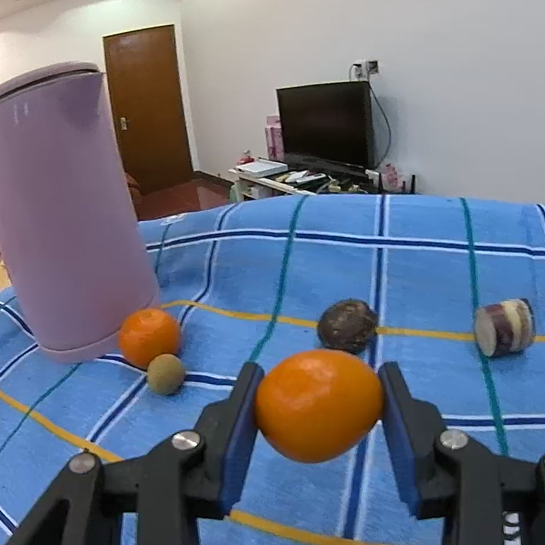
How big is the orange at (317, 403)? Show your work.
True size ~ 3.3 cm
Opposite edges: (278, 364), (357, 443)
Size in pixels = sqrt((357 - 278)**2 + (443 - 364)**2) = 112 px
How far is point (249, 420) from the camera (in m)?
0.09
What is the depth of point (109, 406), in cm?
20.0
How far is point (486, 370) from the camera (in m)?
0.21
